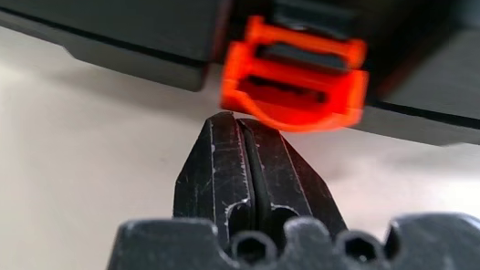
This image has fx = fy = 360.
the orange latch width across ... 2.8 cm
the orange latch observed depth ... 7.8 cm
